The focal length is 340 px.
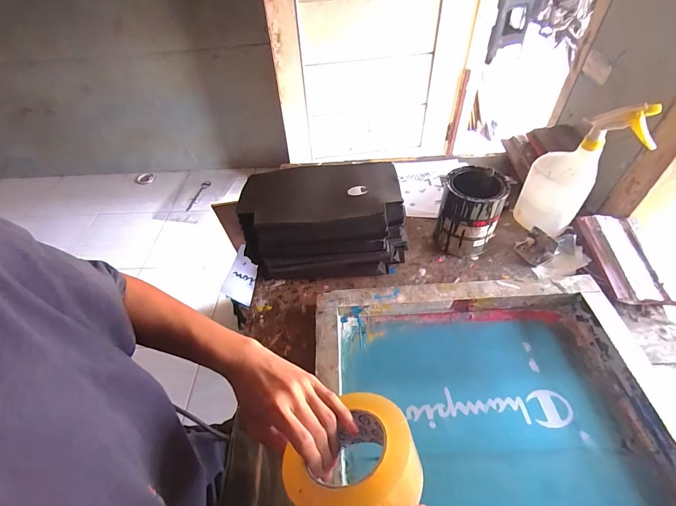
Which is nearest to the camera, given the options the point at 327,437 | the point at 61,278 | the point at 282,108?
the point at 61,278

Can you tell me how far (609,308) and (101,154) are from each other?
225.5 centimetres

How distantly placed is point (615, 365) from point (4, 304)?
0.685 m

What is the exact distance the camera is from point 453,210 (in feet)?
2.032

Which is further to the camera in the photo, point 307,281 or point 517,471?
point 307,281

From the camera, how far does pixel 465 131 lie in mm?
2066

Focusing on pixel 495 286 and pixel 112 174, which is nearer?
pixel 495 286

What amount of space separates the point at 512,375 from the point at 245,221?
49.1cm

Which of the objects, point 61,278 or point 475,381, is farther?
point 475,381

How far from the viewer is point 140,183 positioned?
1.870 meters

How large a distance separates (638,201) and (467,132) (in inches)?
62.47

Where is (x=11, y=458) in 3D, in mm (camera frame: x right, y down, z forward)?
(-175, 110, 183)

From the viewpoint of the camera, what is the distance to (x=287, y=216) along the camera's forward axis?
1.861ft

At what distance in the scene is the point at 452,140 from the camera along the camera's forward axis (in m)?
1.756

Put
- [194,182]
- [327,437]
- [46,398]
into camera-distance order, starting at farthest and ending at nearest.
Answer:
[194,182] > [327,437] > [46,398]

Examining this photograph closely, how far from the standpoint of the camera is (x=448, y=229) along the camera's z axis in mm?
655

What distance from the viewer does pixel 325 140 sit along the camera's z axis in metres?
1.773

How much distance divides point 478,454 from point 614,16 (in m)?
0.834

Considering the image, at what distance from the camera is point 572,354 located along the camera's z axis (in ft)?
1.776

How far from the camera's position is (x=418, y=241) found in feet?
2.371

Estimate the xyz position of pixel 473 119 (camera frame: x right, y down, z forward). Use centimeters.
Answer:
(81.2, -79.8, 203.5)

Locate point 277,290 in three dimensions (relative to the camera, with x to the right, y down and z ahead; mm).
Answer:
(-114, 71, 648)

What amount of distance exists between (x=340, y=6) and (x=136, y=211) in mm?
1363
